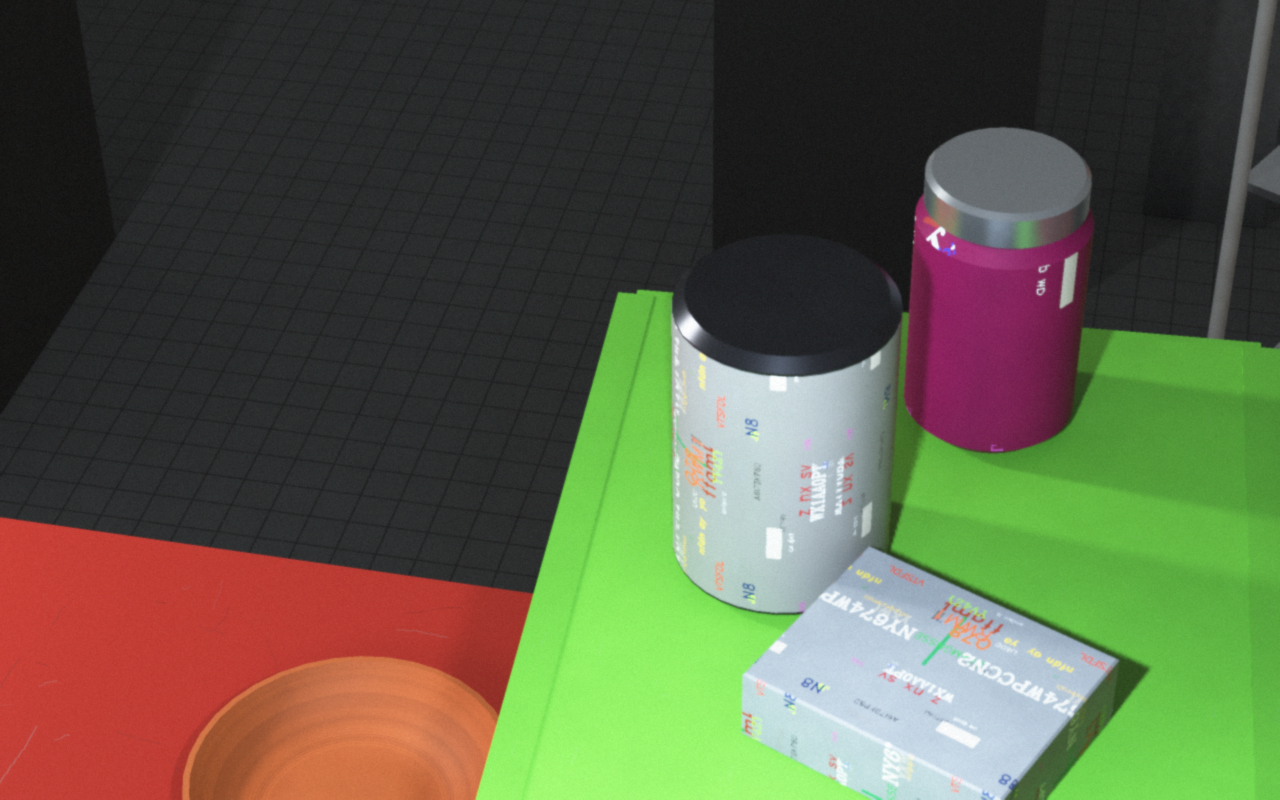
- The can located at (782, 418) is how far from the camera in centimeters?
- 82.5cm.
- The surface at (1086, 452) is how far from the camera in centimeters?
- 94.8cm.
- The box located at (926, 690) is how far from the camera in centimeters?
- 81.6cm.
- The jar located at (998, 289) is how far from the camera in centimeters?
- 89.5cm.
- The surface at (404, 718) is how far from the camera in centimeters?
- 124.1cm.
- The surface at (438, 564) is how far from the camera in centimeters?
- 256.7cm.
